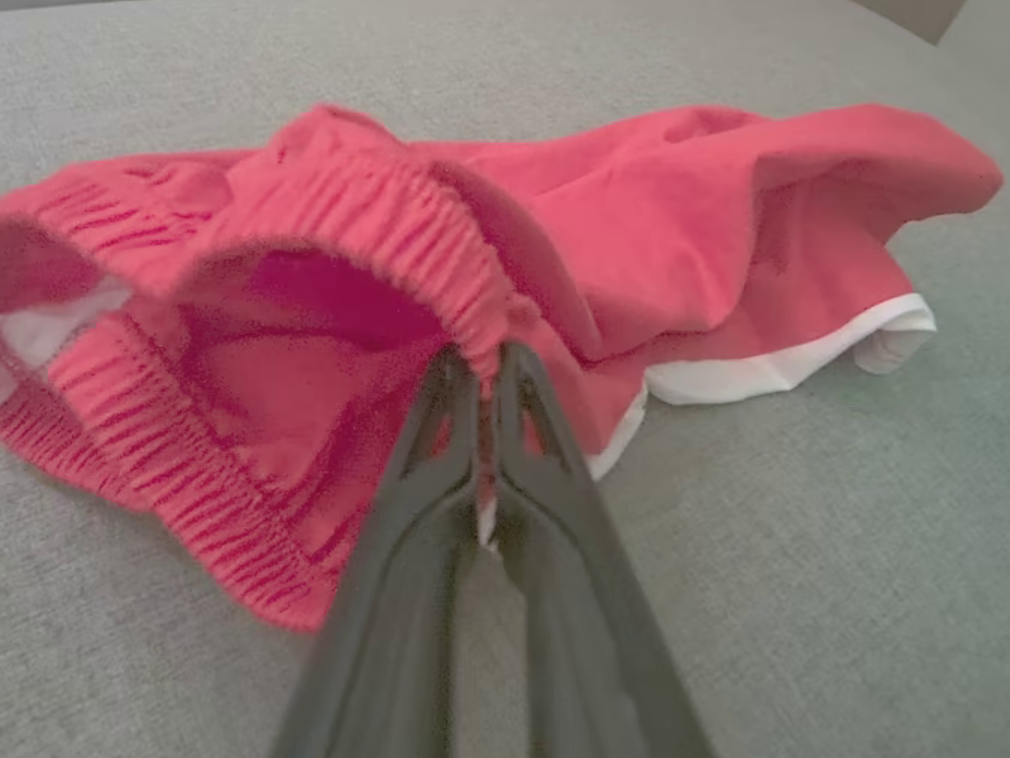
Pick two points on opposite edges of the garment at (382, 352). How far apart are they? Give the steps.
Actual size ≈ 27.4 cm
Opposite edges: (3, 442), (893, 232)
Size in pixels = √((893 - 3)² + (442 - 232)²) = 914 px
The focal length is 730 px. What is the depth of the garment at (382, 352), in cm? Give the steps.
Depth = focal length × actual size / size in pixels = 730 × 27.4 / 914 = 21.9 cm
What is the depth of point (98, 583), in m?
0.163
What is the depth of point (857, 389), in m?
0.265
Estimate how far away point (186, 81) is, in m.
0.300
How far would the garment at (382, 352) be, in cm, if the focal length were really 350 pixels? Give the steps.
Depth = focal length × actual size / size in pixels = 350 × 27.4 / 914 = 10.5 cm
